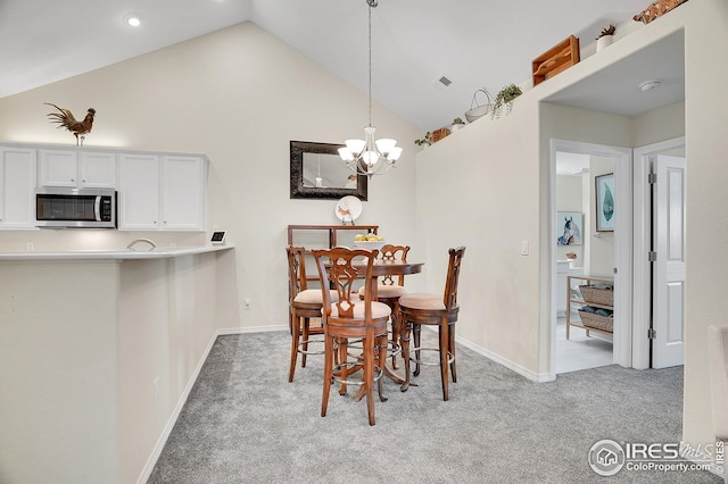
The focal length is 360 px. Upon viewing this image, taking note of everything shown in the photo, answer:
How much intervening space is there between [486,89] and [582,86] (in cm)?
131

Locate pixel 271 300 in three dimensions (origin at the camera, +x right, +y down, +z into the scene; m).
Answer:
(-1.23, 0.78, 4.78)

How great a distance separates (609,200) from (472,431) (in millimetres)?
3634

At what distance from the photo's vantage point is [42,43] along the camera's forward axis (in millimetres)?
3447

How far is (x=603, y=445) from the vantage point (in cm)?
204

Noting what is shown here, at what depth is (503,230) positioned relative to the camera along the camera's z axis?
344 cm

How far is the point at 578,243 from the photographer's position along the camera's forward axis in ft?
21.7

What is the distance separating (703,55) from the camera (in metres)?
1.83

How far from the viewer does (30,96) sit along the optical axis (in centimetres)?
406

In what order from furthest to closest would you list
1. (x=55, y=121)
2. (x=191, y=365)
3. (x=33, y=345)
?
(x=55, y=121) > (x=191, y=365) > (x=33, y=345)

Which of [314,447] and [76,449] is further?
[314,447]

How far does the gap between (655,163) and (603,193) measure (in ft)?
4.05

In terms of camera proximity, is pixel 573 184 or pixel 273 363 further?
pixel 573 184

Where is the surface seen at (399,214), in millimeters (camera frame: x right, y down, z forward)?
(527, -410, 5273)

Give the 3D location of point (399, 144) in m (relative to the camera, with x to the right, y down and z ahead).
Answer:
(0.53, -1.44, 5.30)

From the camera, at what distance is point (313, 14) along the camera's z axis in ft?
13.0

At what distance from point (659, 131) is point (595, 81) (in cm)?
106

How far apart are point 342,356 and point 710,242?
2.42 m

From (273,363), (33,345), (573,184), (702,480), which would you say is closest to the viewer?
(33,345)

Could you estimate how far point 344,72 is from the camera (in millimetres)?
4844

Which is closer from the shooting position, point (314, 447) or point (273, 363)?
point (314, 447)

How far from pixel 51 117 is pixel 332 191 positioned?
3.32 m

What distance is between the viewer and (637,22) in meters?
2.37
